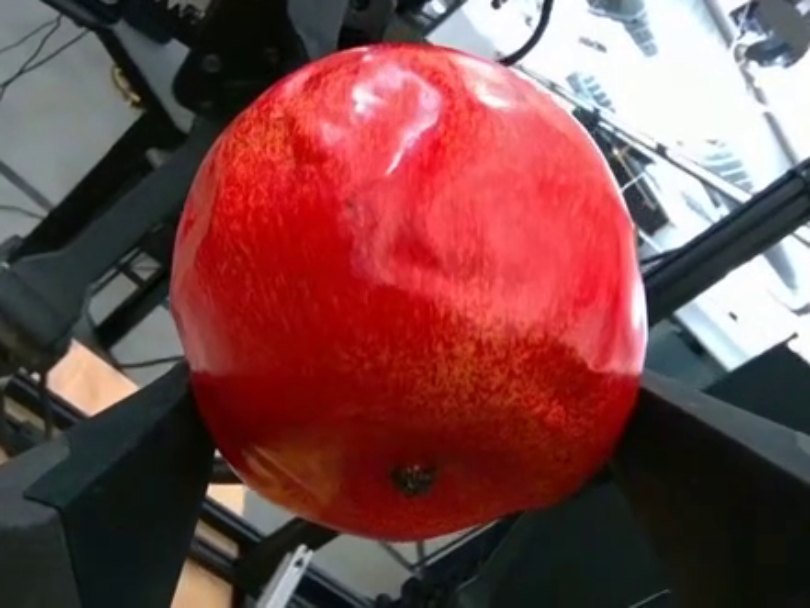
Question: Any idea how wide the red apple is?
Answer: The width of the red apple is 6.6cm.

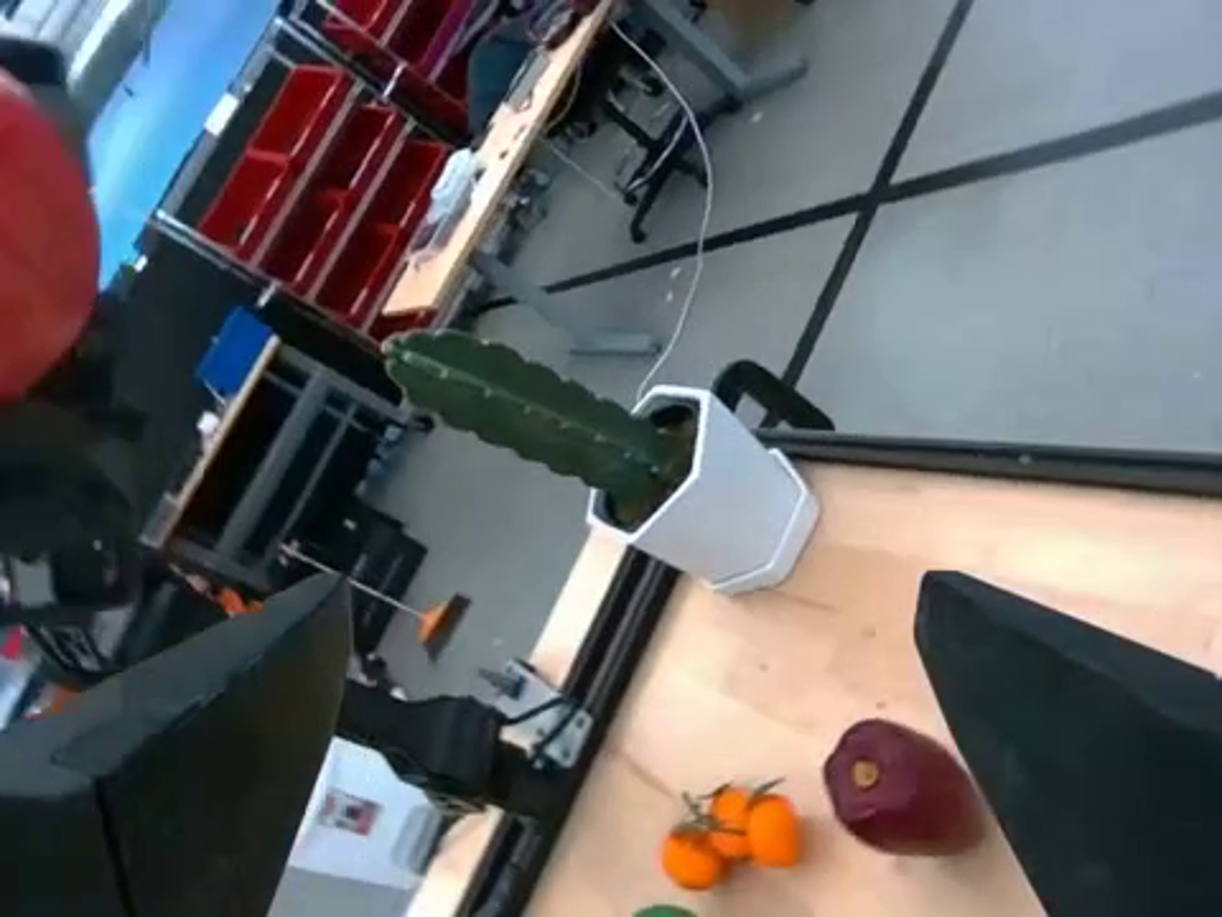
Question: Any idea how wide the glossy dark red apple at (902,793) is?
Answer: The width of the glossy dark red apple at (902,793) is 8.5cm.

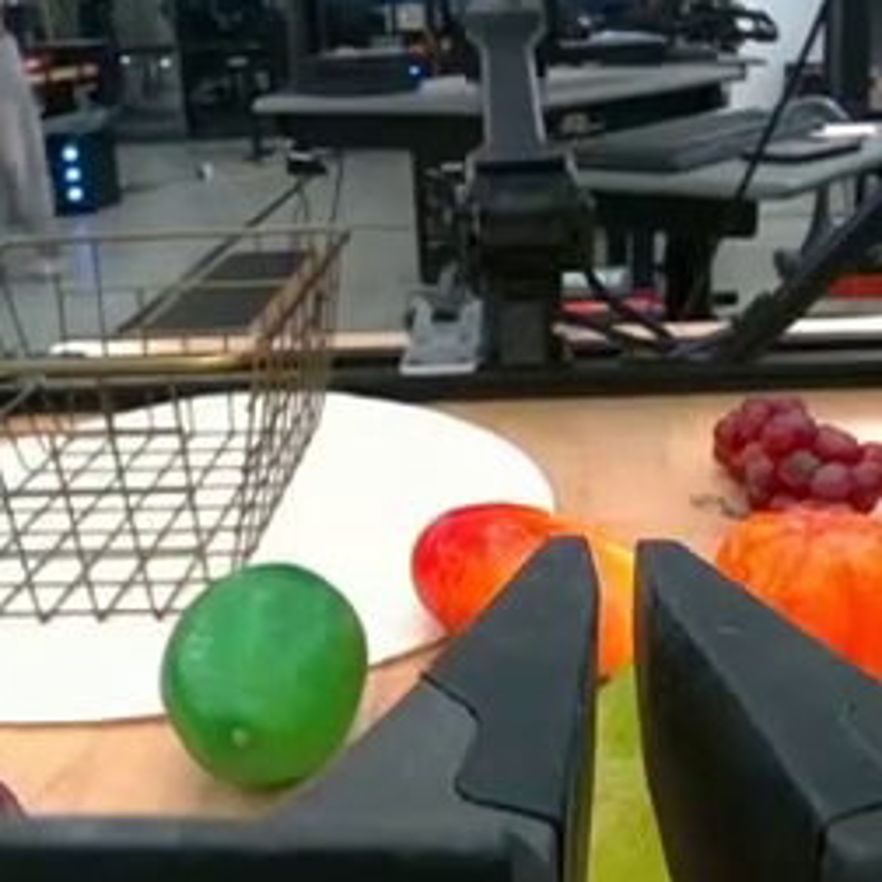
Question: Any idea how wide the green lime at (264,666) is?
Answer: The width of the green lime at (264,666) is 6.6cm.

